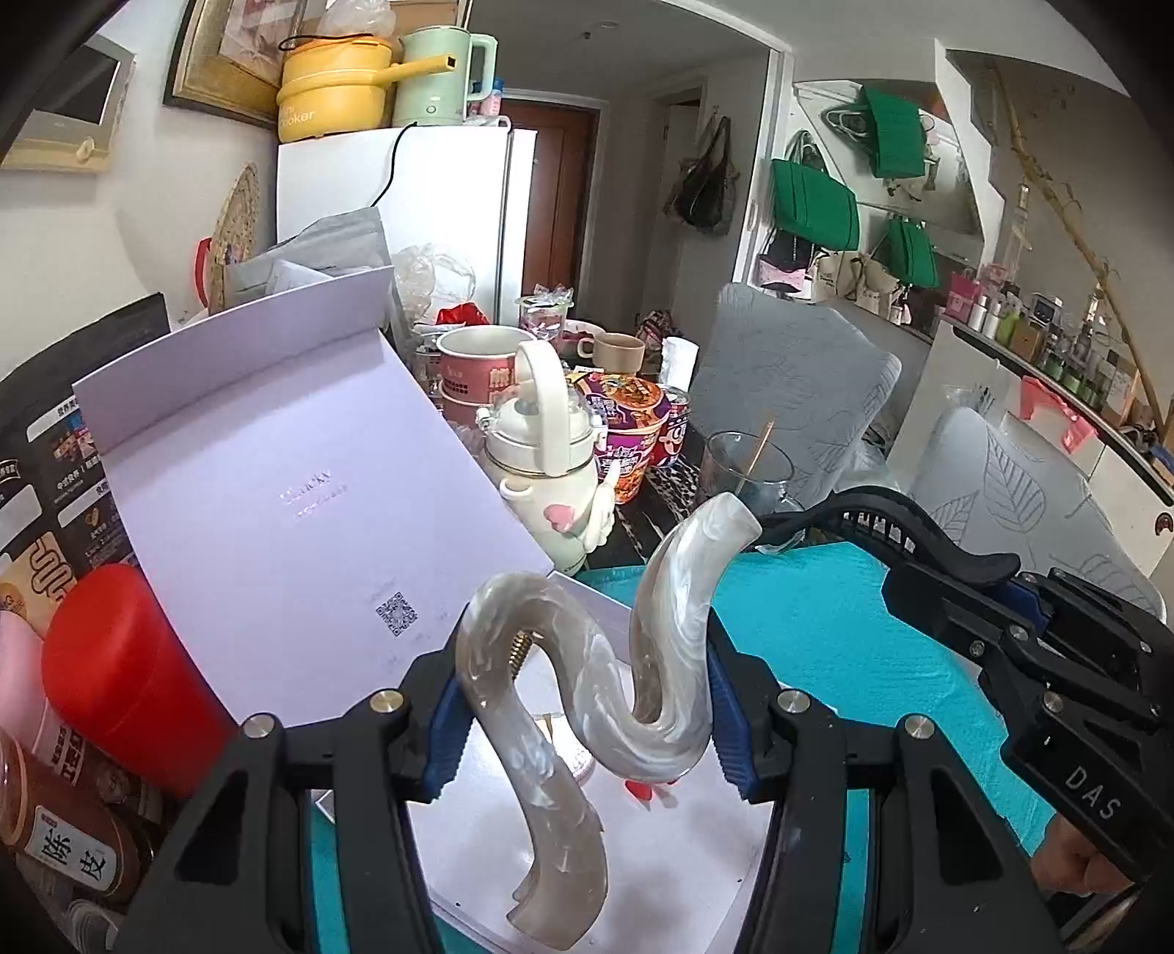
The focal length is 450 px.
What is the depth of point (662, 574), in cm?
10.8
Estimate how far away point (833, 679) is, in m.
0.310
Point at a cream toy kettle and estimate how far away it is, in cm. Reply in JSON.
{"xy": [540, 428], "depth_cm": 28.2}
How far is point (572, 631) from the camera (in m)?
0.098
